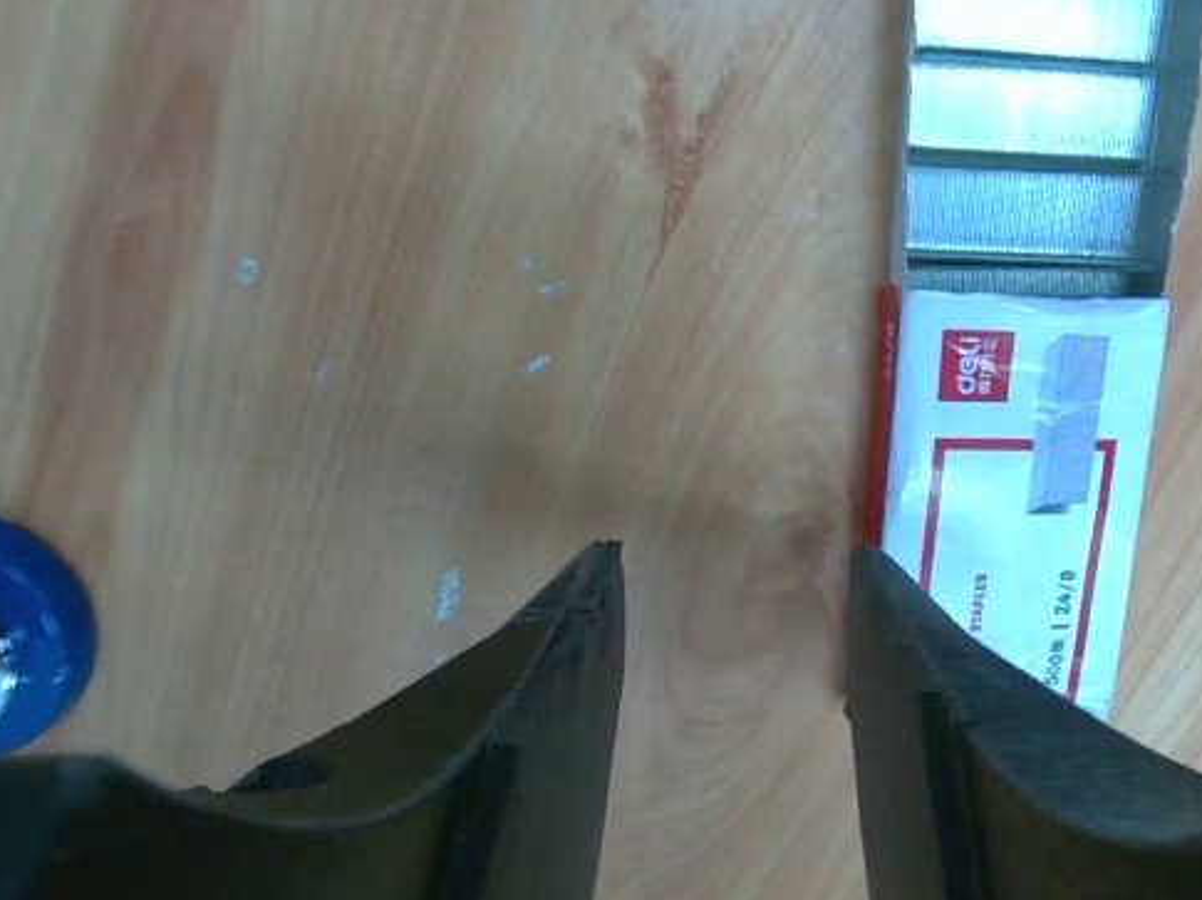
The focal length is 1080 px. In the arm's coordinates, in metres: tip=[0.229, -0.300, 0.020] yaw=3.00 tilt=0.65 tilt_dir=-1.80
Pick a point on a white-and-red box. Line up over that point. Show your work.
White-and-red box: pixel (1019, 375)
Spot straight below the gripper: (726, 536)
Error right in the picture ≈ 0.040 m
Error up in the picture ≈ 0.027 m
Picture right, in the arm's axes = (cos(yaw), sin(yaw)) = (cos(3.00), sin(3.00)) = (-0.990, 0.141)
Picture up, in the arm's axes = (-sin(yaw), cos(yaw)) = (-0.141, -0.990)
Move = error right * picture right + error up * picture up = 0.040 * (-0.990, 0.141) + 0.027 * (-0.141, -0.990) = (-0.043, -0.021) m
New position = tip + move = (0.229, -0.300) + (-0.043, -0.021) = (0.186, -0.321) m
Length of the move = sqrt((-0.043)^2 + (-0.021)^2) = 0.048 m
Lined up before moving (within 0.02 m)? 0.048 >= 0.02, so no
